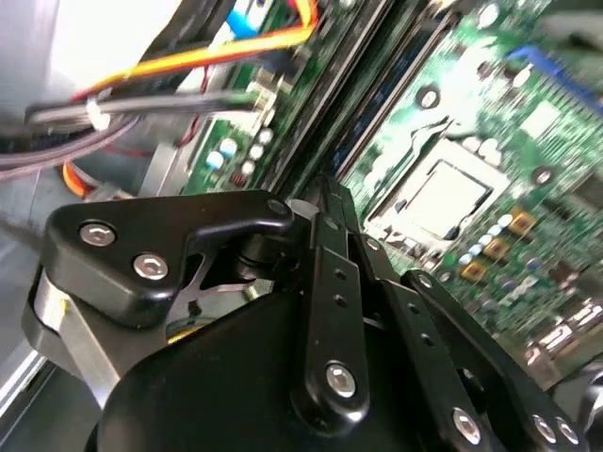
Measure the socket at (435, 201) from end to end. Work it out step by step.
Physical size: about 5.4 cm
Endpoints: (412, 240), (466, 150)
Size in the image = sqrt((466 - 412)^2 + (240 - 150)^2) = 105 px
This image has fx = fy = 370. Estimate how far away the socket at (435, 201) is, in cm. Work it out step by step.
Distance from the camera = focal length * physical size / size in the image = 370 * 5.4 / 105 = 19.0 cm
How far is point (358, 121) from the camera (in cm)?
17.4
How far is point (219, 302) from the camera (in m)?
0.253
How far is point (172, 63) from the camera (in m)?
0.118
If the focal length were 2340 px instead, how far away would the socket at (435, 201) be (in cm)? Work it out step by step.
Distance from the camera = focal length * physical size / size in the image = 2340 * 5.4 / 105 = 120.3 cm
